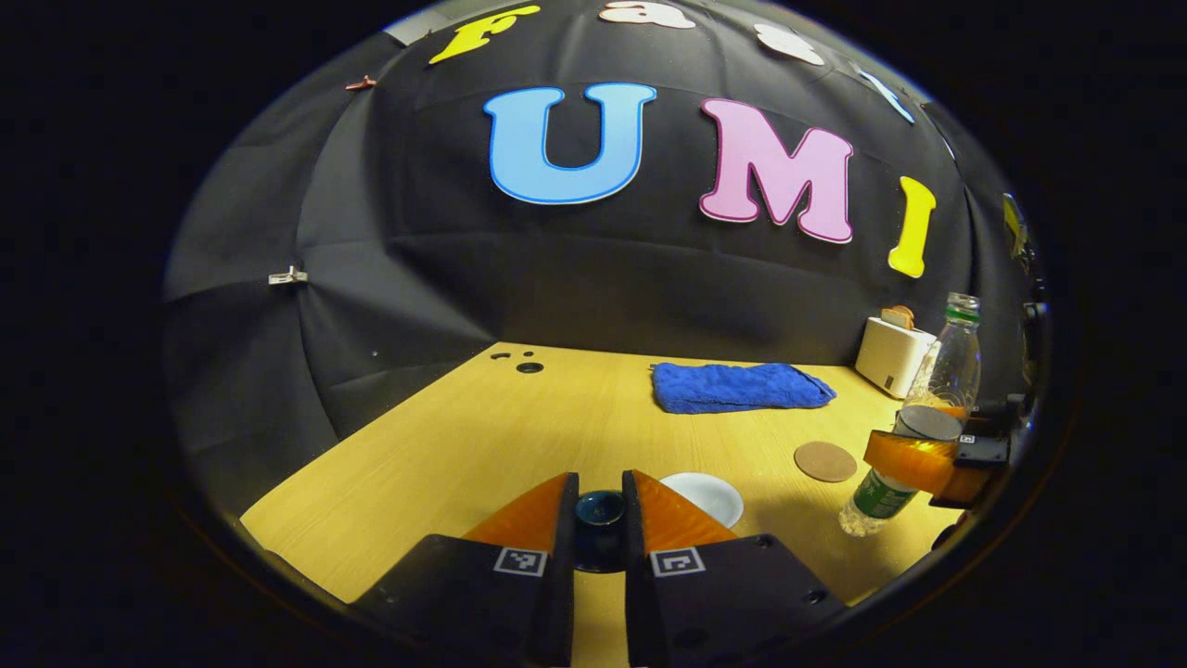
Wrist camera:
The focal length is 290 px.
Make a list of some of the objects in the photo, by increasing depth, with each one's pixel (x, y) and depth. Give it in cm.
1. white plate: [715, 496]; 19.2 cm
2. blue towel: [708, 388]; 44.3 cm
3. blue letter U: [521, 169]; 45.9 cm

